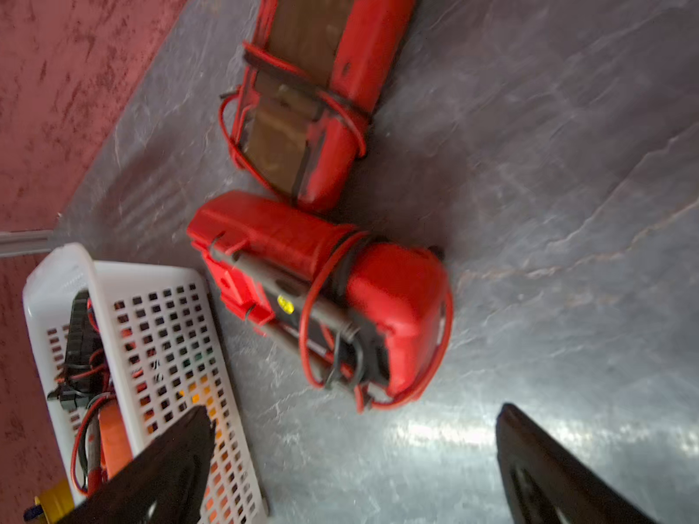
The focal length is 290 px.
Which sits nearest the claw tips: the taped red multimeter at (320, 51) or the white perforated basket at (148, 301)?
That would be the taped red multimeter.

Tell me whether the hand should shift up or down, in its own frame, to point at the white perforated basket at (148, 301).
You'd move down.

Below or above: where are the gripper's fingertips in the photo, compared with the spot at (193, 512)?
The gripper's fingertips appear above the spot at (193, 512) in the photo.

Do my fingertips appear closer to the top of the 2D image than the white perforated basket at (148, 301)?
No.

